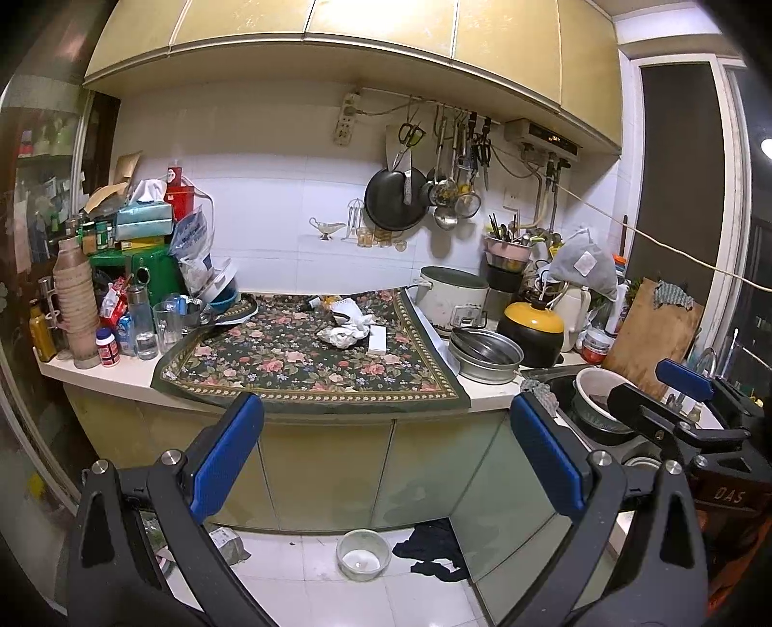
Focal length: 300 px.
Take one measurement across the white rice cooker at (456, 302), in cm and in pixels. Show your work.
True size ≈ 23.8 cm
Opposite edges: (416, 297), (483, 306)
Apparent size = √((483 - 416)² + (306 - 297)²) = 68 px
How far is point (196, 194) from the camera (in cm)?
86.2
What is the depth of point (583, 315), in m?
0.937
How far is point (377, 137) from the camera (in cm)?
93.3
